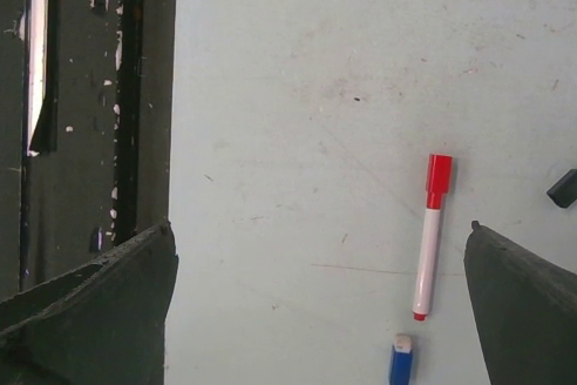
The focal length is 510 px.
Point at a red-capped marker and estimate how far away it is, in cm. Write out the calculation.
Pixel: (439, 164)
Opposite edges: (423, 320), (441, 155)
Apparent size = sqrt((441 - 423)^2 + (320 - 155)^2) = 166 px
Actual size ≈ 10.3 cm
Distance from the camera = focal length * actual size / apparent size = 510 * 10.3 / 166 = 31.6 cm
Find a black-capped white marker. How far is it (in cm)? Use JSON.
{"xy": [574, 183], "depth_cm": 31.0}
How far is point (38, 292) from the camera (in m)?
0.093
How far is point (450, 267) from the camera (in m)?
0.324
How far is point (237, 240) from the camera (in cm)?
32.7
